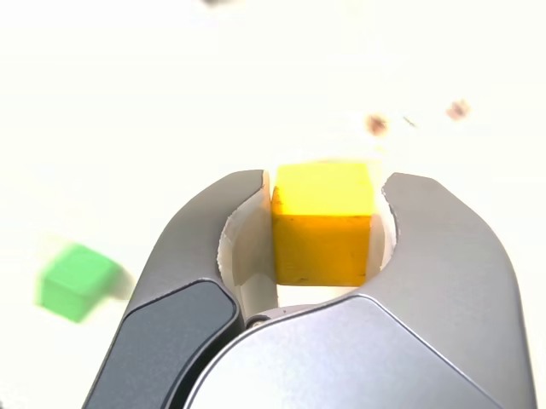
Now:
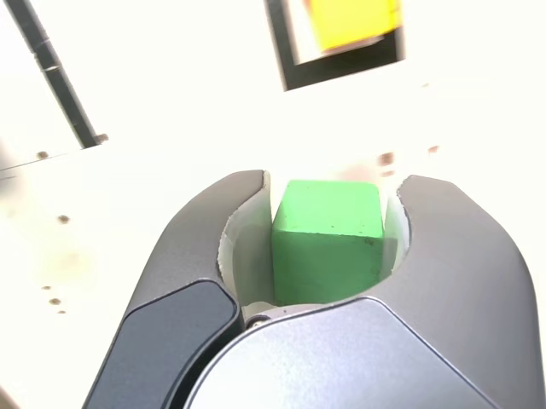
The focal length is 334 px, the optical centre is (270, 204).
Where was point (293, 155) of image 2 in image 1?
[231, 117]
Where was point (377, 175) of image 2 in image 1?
[362, 154]
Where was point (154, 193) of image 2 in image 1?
[60, 166]
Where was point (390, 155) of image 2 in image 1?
[378, 122]
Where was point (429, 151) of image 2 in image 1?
[451, 116]
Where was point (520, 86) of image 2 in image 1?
out of view
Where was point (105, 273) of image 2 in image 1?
[29, 261]
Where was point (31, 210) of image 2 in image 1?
out of view
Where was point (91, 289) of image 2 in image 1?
[19, 277]
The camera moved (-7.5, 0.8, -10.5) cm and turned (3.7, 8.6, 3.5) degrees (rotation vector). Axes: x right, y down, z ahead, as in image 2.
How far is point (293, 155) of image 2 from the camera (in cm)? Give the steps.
In image 1: (231, 117)
Lens distortion: small
Without the rotation = (231, 117) rotated by (-3.7, -8.6, -3.5) degrees = (175, 142)
Shift in x = 175 - 293 = -118 px
Pixels from centre = 175 - 270 = -95 px
Depth = (focal length × move right - pixels from centre × move ahead) / shift = (334 × (-7.5) - (-95) × (-10.5)) / (-118) = (-2505 - 997.5) / (-118) = -3502.5 / (-118) = 29.7 cm
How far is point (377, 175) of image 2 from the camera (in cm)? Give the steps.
In image 1: (362, 154)
Lens distortion: small
Without the rotation = (362, 154) rotated by (-3.7, -8.6, -3.5) degrees = (307, 173)
Shift in x = 307 - 377 = -70 px
Pixels from centre = 307 - 270 = 37 px
Depth = (focal length × move right - pixels from centre × move ahead) / shift = (334 × (-7.5) - 37 × (-10.5)) / (-70) = (-2505 - (-388.5)) / (-70) = -2116.5 / (-70) = 30.2 cm
